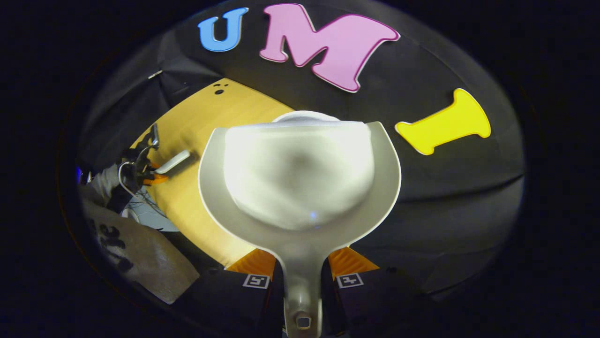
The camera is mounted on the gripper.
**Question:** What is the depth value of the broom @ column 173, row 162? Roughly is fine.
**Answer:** That's 36 centimetres.

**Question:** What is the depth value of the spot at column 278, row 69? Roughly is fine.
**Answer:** That's 42 centimetres.

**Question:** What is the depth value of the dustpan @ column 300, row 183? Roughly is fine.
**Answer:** That's 17 centimetres.

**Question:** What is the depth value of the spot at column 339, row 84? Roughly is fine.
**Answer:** That's 35 centimetres.

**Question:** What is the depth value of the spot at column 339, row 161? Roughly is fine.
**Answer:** That's 17 centimetres.

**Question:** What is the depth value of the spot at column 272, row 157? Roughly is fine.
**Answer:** That's 17 centimetres.

